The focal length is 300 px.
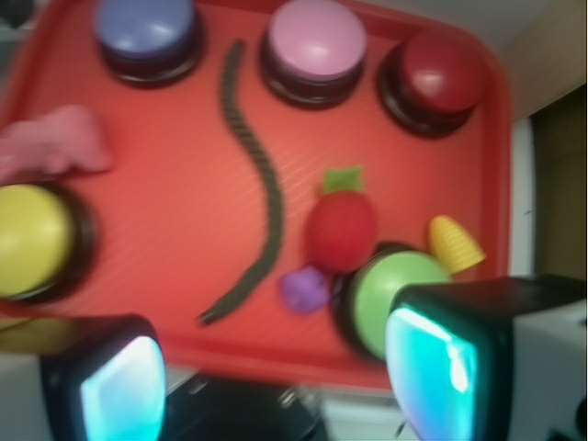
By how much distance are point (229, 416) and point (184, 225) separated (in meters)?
0.136

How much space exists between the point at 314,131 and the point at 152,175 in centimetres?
13.3

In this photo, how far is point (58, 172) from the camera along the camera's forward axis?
209 millimetres

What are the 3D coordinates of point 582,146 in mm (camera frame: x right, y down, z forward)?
(248, -64, 219)

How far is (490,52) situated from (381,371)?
0.282 meters

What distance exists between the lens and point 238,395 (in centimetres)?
20.1

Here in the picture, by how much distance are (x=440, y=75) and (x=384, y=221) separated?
121mm

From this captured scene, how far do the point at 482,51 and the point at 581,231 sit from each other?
171 millimetres

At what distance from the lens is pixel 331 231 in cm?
20.1

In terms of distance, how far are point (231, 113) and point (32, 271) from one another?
0.581 feet

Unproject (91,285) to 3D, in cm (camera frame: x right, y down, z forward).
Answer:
(-13.6, 4.4, 21.3)

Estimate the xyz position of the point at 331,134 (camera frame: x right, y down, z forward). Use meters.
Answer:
(0.043, -0.074, 0.248)

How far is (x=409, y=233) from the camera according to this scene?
24.0 centimetres

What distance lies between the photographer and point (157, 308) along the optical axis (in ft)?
0.705

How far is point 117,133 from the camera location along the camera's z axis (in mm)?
232

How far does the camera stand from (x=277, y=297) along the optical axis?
0.224 m

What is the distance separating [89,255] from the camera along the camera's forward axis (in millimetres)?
207

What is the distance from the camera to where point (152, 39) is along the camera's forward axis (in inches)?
8.37
